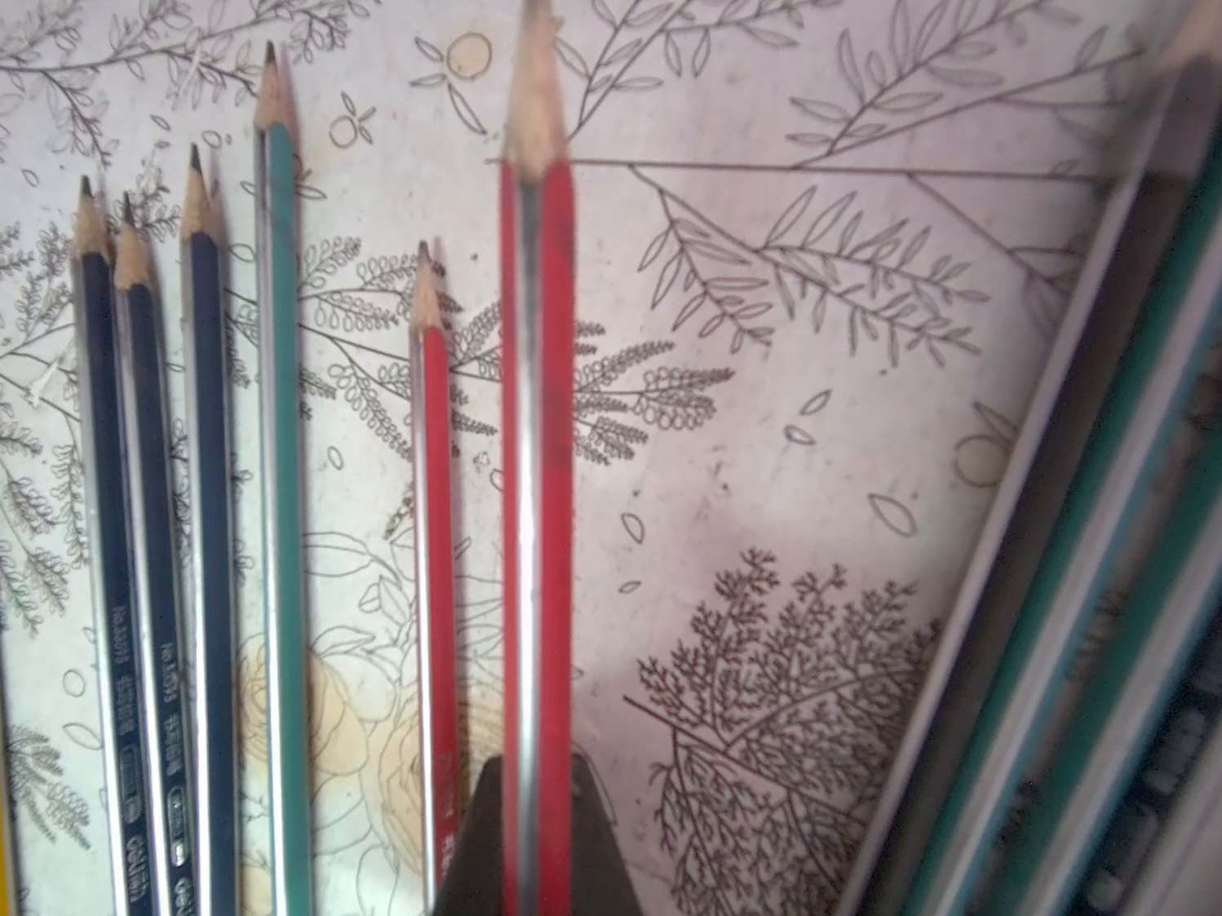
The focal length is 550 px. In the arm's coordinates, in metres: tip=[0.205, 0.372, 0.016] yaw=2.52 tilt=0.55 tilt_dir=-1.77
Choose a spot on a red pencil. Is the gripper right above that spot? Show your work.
Red pencil: pixel (430, 355)
Where the gripper would land: (542, 780)
Offset right in the picture ≈ -0.020 m
Offset up in the picture ≈ 0.072 m
Picture right, in the arm's axes = (cos(yaw), sin(yaw)) = (cos(2.52), sin(2.52)) = (-0.813, 0.582)
Picture up, in the arm's axes = (-sin(yaw), cos(yaw)) = (-0.582, -0.813)
Move = offset right * picture right + offset up * picture up = -0.020 * (-0.813, 0.582) + 0.072 * (-0.582, -0.813) = (-0.026, -0.070) m
New position = tip + move = (0.205, 0.372) + (-0.026, -0.070) = (0.179, 0.302) m
Length of the move = sqrt((-0.026)^2 + (-0.070)^2) = 0.075 m
Lined up (within 0.02 m)? 0.075 >= 0.02, so no
